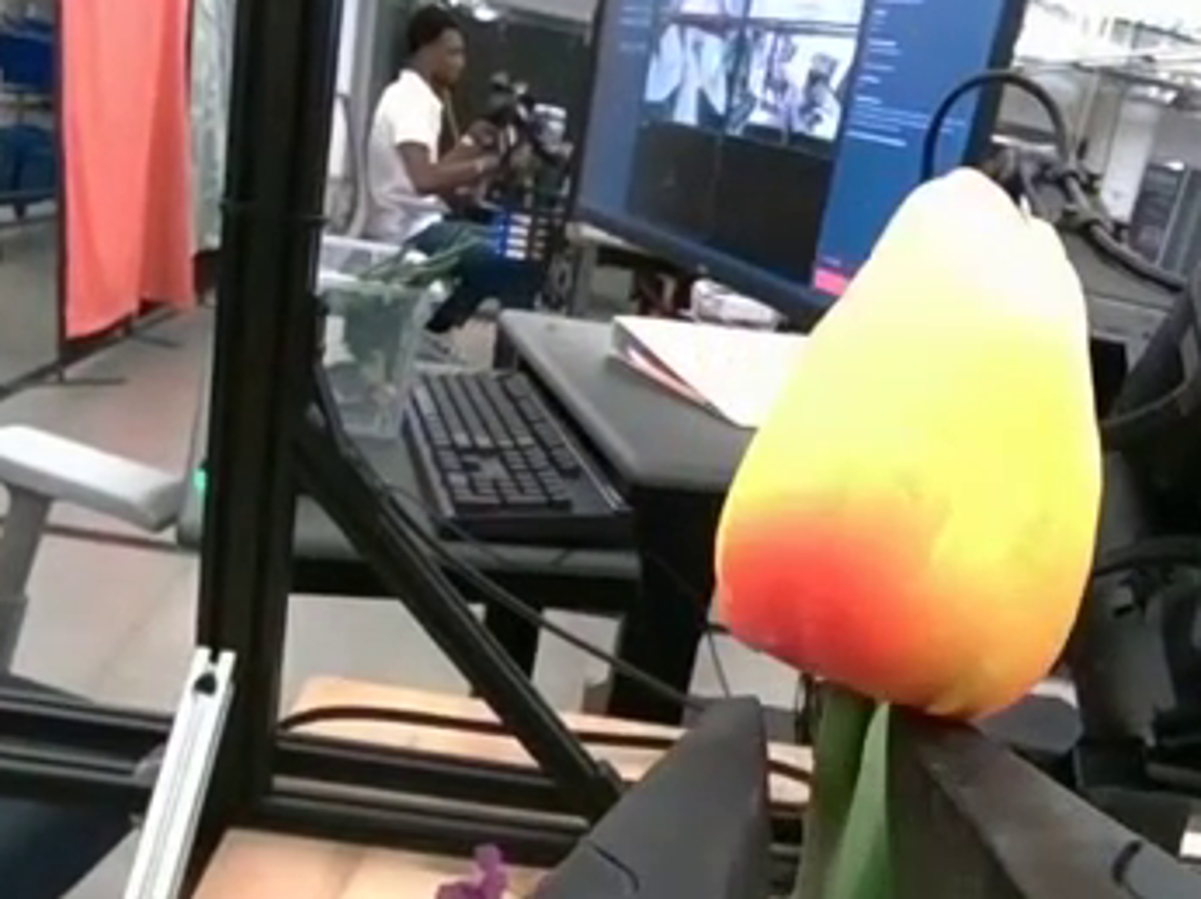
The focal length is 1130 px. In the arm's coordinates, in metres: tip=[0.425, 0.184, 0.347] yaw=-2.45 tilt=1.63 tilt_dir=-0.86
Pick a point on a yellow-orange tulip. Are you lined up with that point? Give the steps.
Yellow-orange tulip: at (907, 522)
Going straight down, the gripper lands at: (825, 753)
Offset right in the picture ≈ 0.002 m
Offset up in the picture ≈ -0.003 m
Picture right, in the arm's axes = (cos(yaw), sin(yaw)) = (cos(-2.45), sin(-2.45)) = (-0.770, -0.638)
Picture up, in the arm's axes = (-sin(yaw), cos(yaw)) = (0.638, -0.770)
Move = offset right * picture right + offset up * picture up = 0.002 * (-0.770, -0.638) + (-0.003) * (0.638, -0.770) = (-0.003, 0.001) m
Target = tip + move = (0.425, 0.184) + (-0.003, 0.001) = (0.422, 0.185) m
Distance to move = sqrt((-0.003)^2 + 0.001^2) = 0.003 m
Lined up (within 0.02 m)? 0.003 < 0.02, so yes
